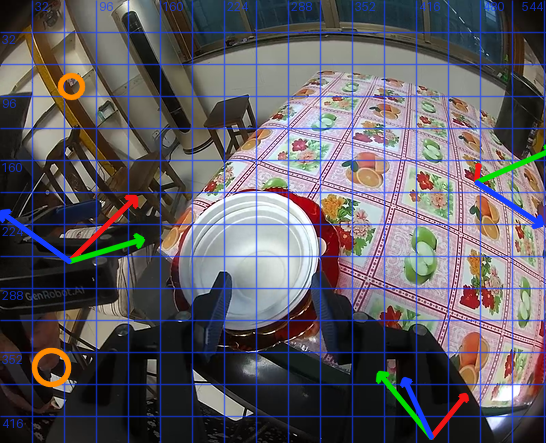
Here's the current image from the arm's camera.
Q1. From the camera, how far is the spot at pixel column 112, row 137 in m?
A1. 1.337 m

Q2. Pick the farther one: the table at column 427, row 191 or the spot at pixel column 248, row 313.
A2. the table at column 427, row 191

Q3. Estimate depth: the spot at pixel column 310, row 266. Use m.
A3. 0.178 m

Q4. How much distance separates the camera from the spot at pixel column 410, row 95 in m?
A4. 0.431 m

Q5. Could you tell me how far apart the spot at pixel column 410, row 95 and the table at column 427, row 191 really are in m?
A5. 0.408 m

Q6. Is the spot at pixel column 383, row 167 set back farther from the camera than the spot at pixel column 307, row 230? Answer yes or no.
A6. yes

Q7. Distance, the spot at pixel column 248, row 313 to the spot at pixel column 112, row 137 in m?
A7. 1.977 m

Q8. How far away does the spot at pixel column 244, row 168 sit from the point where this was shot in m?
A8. 0.363 m

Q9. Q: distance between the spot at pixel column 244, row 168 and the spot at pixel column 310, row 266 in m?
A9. 0.242 m

